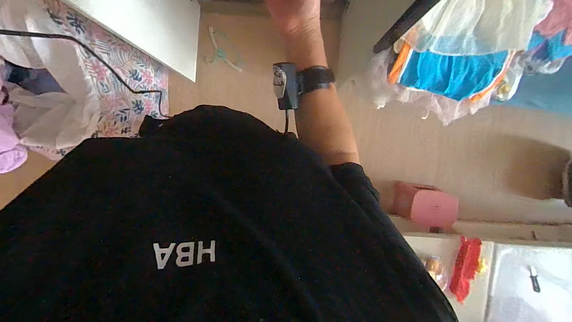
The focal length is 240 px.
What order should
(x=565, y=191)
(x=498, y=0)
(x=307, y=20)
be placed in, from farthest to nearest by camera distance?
(x=565, y=191)
(x=498, y=0)
(x=307, y=20)

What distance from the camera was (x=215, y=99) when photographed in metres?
1.400

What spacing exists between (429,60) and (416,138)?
0.711 m

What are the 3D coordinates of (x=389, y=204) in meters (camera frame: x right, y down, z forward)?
(0.631, 0.263, 1.477)

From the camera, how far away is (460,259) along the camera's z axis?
3.083 feet

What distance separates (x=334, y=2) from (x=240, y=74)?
1.872 ft

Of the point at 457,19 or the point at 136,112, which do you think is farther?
the point at 136,112

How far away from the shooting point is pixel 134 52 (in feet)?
3.436

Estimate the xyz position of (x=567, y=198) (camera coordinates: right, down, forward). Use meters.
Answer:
(1.506, 0.199, 1.298)

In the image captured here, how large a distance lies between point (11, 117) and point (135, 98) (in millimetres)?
481

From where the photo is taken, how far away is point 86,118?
33.71 inches

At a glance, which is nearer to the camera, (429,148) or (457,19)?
(457,19)

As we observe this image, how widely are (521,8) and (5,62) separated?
1670mm

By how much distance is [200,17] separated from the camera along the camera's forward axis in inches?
48.27

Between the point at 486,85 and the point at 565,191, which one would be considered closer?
the point at 486,85

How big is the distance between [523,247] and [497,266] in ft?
2.485

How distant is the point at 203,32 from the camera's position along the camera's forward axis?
4.182 ft

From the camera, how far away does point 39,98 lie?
103.9 centimetres

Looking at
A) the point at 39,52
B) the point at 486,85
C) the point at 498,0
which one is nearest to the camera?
the point at 498,0

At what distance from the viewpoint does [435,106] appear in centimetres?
80.6

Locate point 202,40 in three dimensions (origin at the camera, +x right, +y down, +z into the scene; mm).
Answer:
(-444, -639, 1292)

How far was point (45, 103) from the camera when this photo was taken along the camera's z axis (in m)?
1.064

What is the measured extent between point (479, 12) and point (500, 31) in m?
0.089
